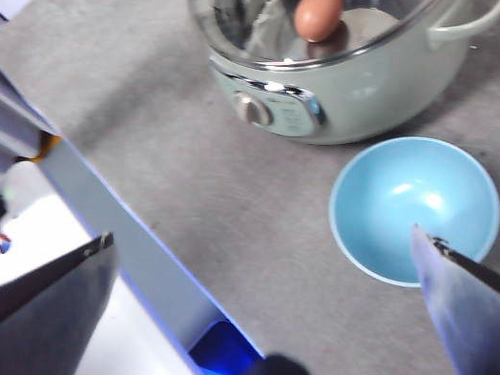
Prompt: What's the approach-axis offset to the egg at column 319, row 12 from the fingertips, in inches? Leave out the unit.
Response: 12

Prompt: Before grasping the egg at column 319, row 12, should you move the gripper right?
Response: Yep.

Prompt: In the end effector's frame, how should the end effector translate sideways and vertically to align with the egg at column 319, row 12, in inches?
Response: 2 to the right; 2 up

